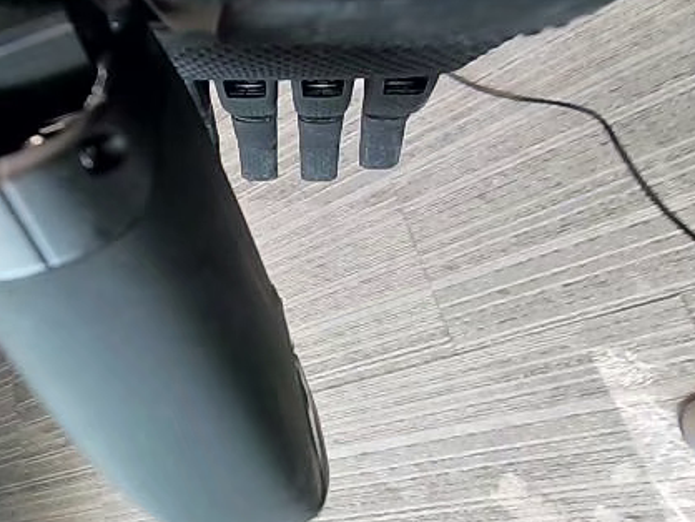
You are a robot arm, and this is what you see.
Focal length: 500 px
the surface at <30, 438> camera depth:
109 cm
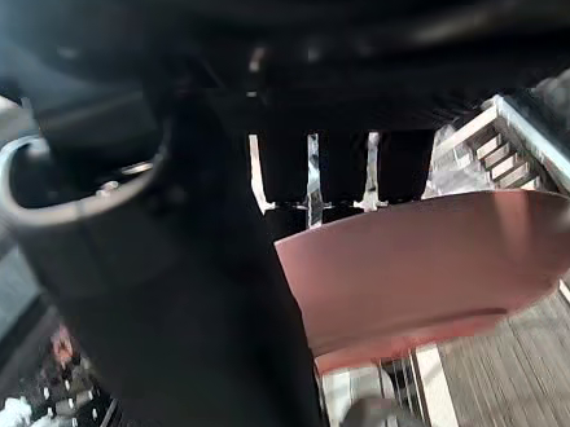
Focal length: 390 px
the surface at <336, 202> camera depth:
13 cm
